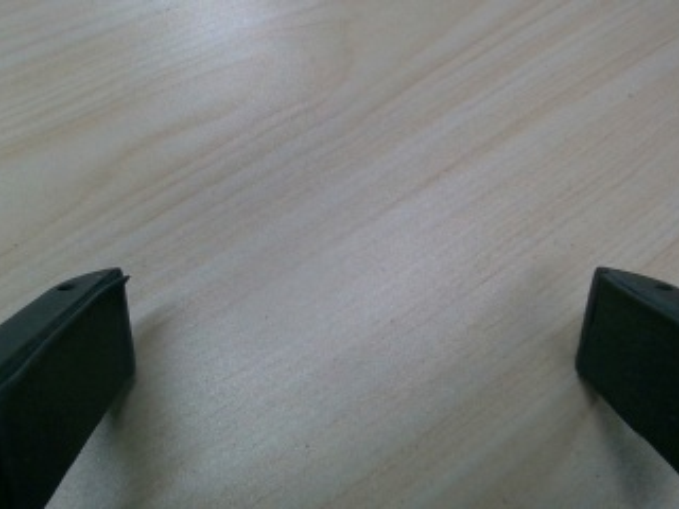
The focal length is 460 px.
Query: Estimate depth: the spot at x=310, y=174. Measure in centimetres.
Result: approximately 12.6 cm
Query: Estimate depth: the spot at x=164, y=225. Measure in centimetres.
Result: approximately 11.5 cm
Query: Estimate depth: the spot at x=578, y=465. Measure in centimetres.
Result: approximately 9.7 cm
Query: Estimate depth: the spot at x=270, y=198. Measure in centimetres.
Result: approximately 12.2 cm
